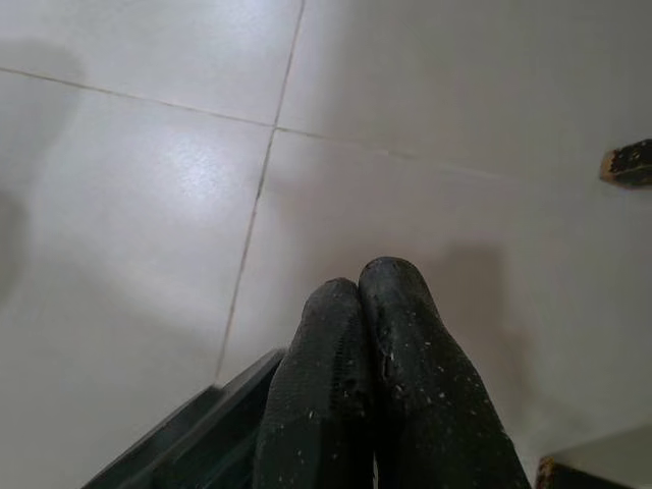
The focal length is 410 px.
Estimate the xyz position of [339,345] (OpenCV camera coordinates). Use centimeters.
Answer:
(0.2, 1.7, 6.9)

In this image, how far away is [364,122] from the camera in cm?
34.3

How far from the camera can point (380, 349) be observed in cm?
6.8

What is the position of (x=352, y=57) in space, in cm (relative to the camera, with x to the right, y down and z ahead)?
(2.3, -15.5, 35.3)

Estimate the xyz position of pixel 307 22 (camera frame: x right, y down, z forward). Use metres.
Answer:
(-0.016, -0.188, 0.358)

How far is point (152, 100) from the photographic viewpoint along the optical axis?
1.136 feet

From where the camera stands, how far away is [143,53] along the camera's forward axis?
350mm

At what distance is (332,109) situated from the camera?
0.345m

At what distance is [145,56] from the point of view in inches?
13.77

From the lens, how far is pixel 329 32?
35.7 centimetres

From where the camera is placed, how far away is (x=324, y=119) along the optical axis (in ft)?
1.129

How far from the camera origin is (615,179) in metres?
0.341
